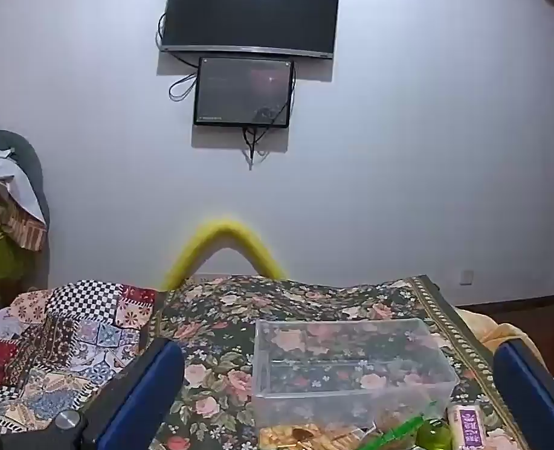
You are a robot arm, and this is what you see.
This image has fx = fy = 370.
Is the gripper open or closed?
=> It is open.
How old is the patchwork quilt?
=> I can't tell its age from the photo.
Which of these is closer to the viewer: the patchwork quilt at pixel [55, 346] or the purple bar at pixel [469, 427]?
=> Of the two, the patchwork quilt at pixel [55, 346] and the purple bar at pixel [469, 427], the one nearest the camera is the purple bar.
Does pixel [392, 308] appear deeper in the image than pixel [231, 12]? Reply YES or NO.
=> NO
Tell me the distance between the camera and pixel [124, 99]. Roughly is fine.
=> From where the picture was taken, pixel [124, 99] is about 1.5 meters away.
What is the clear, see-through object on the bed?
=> It is a clear plastic box.
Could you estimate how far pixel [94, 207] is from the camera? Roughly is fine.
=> The photo places pixel [94, 207] at a depth of 1.6 meters.
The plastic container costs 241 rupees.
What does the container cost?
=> 241 rupees
